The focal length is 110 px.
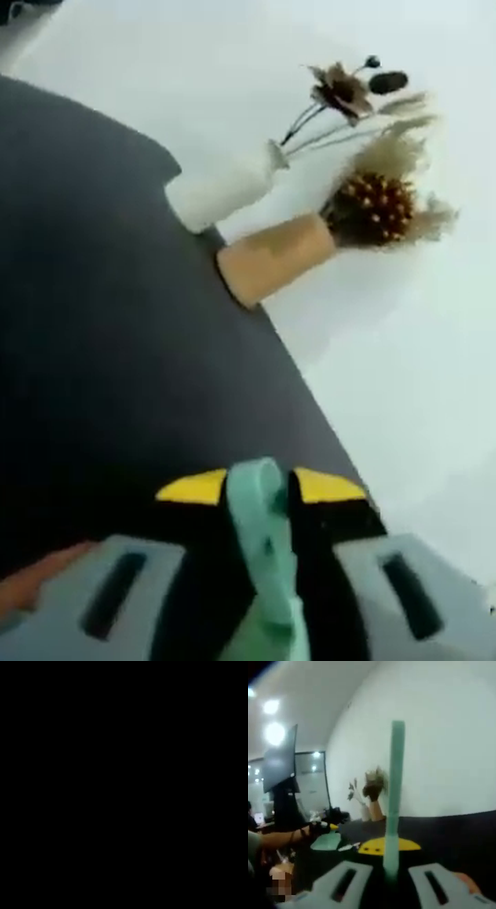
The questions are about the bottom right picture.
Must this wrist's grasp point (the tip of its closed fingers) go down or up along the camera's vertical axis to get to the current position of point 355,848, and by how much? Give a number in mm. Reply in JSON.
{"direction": "down", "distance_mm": 186}

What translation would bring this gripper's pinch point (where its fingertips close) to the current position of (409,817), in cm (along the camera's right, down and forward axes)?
(19.4, 14.7, 49.0)

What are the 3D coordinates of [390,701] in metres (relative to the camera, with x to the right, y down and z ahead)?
(0.114, -0.665, 0.659)

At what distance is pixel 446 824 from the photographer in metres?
0.349

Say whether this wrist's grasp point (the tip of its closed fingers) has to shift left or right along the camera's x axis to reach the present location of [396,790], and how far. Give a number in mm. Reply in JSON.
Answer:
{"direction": "left", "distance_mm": 17}

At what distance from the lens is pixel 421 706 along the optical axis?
47.1 centimetres

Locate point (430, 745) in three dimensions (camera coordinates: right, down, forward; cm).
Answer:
(29.7, -21.2, 48.2)

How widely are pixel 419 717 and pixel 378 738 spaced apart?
0.389 meters

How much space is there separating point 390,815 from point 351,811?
1471mm

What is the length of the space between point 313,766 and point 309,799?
0.848 metres

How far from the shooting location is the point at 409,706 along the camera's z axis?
0.535 meters

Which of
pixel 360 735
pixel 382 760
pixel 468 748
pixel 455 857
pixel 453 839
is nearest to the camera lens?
pixel 455 857

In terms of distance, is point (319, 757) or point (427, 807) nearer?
point (427, 807)

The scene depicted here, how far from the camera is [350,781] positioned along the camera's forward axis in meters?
1.366

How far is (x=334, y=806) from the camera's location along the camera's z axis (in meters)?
2.257

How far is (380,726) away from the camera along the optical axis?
0.788 meters

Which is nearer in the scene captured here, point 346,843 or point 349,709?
point 346,843

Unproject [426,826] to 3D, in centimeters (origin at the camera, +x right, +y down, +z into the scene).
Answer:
(23.3, 18.6, 40.7)

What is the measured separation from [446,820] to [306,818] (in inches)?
106.78

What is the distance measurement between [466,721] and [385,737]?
1.865 feet

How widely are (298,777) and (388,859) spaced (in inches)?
114.00

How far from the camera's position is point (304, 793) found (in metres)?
2.283

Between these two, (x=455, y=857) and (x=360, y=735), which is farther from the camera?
(x=360, y=735)

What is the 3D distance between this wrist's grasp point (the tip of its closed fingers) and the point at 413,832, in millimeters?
330

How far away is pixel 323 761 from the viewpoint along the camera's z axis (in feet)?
8.685

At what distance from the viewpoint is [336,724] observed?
6.020ft

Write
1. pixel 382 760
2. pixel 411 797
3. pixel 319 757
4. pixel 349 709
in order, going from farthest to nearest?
1. pixel 319 757
2. pixel 349 709
3. pixel 382 760
4. pixel 411 797
